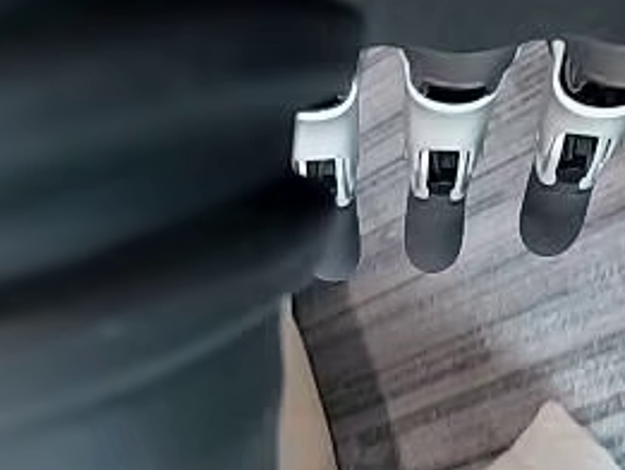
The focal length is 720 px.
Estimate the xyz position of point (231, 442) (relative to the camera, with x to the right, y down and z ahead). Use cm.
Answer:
(-0.7, 1.9, 6.6)

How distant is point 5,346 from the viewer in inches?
2.10

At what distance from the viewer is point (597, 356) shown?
557mm

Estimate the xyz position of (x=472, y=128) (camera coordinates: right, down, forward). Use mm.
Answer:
(35, -23, 160)

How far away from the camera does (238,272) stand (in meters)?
0.061

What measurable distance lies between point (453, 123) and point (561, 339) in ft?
1.526

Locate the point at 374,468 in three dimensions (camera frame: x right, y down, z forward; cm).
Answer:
(5.7, 21.4, 64.1)

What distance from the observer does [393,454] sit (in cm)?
63.5

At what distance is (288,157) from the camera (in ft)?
0.224

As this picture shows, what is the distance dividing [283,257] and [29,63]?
25 millimetres

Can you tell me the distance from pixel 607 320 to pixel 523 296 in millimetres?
72

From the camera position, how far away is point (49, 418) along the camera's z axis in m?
0.056

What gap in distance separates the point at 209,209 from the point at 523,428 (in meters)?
0.572

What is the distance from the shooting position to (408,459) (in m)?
0.627

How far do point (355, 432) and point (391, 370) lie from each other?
0.225 ft

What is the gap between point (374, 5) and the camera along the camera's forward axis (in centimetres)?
8.0

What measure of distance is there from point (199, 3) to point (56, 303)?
0.077 feet

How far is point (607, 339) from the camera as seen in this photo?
0.556 metres
